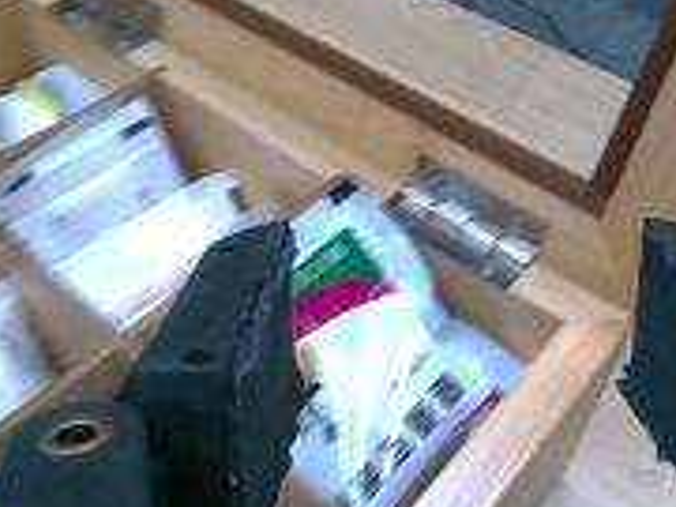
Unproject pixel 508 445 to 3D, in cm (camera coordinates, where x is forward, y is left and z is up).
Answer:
(15.9, -3.4, -3.7)

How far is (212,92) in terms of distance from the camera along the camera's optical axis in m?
0.232

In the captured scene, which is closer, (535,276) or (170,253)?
(535,276)

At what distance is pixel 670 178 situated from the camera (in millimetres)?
168

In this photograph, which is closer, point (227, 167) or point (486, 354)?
point (486, 354)

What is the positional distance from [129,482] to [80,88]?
8.96 inches

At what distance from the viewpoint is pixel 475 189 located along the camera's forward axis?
0.653ft

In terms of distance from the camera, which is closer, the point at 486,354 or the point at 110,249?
the point at 486,354

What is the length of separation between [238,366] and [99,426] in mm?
12

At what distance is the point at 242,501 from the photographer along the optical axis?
73 mm

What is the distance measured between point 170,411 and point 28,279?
0.454 feet

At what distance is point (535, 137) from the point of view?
19.7 cm

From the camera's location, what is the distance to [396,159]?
0.211 m

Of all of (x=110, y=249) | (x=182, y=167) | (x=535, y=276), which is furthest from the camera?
(x=182, y=167)

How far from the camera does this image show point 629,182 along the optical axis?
6.84 inches

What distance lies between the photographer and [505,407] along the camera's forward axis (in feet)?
0.539

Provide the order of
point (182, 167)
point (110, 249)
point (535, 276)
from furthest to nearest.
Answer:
point (182, 167) → point (110, 249) → point (535, 276)

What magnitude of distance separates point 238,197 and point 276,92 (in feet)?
0.113

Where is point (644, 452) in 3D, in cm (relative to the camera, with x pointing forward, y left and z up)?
(24.2, -9.2, -6.0)

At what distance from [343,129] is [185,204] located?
5.4cm

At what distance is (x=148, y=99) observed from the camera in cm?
24.0

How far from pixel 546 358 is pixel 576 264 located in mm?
27

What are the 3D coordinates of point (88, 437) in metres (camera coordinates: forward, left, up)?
(0.070, 0.021, -0.015)
